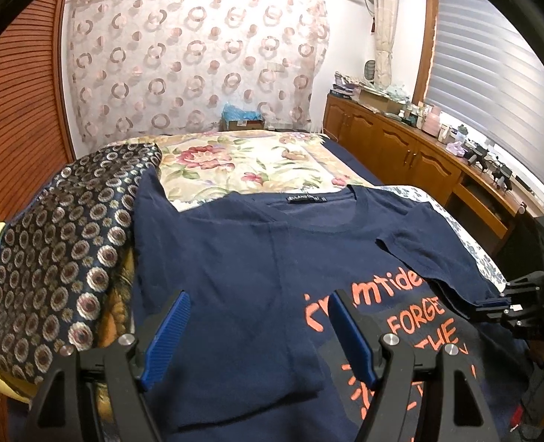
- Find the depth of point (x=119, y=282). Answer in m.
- About 0.13 m.
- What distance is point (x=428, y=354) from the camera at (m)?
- About 0.06 m.
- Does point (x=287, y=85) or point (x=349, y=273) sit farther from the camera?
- Point (x=287, y=85).
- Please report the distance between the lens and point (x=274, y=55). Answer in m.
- About 1.60 m.
